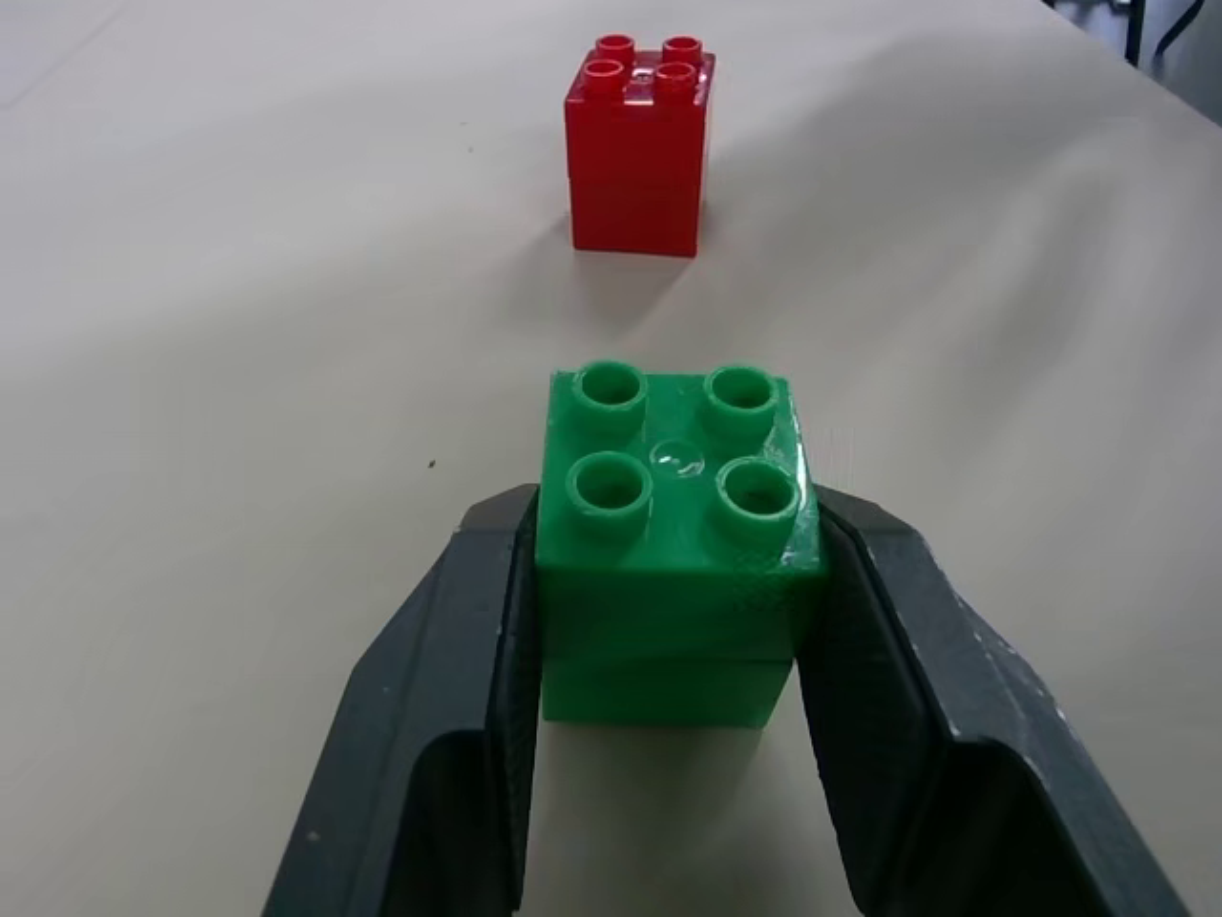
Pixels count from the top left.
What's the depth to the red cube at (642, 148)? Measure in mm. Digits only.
171
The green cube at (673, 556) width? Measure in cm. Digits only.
3.0
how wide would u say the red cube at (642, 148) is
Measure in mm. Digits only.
32
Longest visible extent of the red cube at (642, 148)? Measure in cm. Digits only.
4.9
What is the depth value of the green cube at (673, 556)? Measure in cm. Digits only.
7.8
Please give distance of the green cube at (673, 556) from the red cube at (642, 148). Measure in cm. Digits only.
12.4
